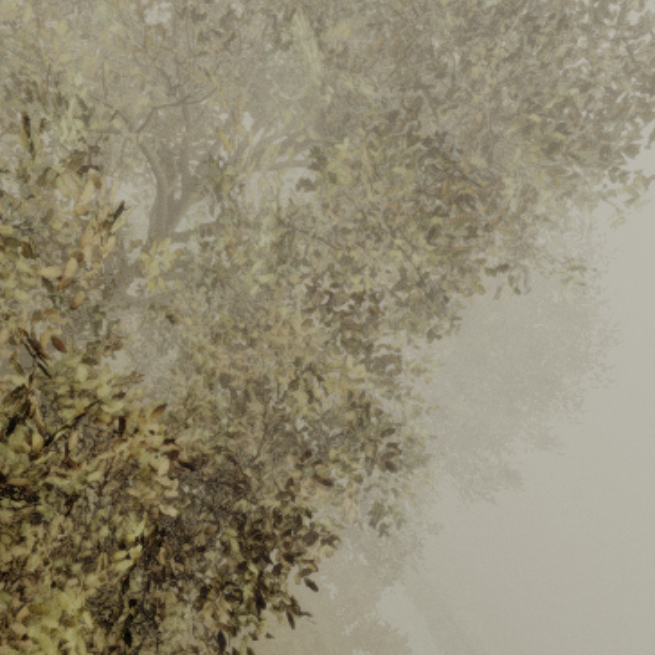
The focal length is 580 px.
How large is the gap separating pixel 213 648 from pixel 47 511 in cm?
212

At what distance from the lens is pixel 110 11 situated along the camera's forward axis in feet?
19.7

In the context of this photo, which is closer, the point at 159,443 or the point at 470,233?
the point at 159,443

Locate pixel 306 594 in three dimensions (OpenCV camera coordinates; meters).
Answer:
(-0.80, 9.08, 19.56)

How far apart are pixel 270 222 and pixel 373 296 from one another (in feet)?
5.42

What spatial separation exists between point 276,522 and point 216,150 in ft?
19.3

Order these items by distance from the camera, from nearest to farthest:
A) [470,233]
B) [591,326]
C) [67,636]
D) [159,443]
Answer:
[67,636], [159,443], [470,233], [591,326]

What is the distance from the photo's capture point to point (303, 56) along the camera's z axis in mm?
5310

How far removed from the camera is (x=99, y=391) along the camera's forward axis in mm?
3699

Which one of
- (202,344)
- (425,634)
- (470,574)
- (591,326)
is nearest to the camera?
(202,344)

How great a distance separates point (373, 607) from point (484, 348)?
12.0m

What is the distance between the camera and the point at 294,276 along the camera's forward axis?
23.0 ft

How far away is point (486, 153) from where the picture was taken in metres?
7.02

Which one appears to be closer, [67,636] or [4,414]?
[67,636]

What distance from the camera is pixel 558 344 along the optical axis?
801 inches

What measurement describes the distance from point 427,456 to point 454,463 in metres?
15.9

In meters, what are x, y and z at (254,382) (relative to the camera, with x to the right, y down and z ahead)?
(-0.91, 0.66, 6.92)

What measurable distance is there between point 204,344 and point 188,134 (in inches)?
153

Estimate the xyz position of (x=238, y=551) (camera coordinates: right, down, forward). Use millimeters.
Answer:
(-758, 1855, 4707)

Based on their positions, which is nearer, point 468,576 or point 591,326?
point 591,326

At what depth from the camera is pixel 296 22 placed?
211 inches

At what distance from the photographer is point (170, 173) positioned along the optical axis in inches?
332

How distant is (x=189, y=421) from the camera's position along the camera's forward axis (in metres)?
4.59
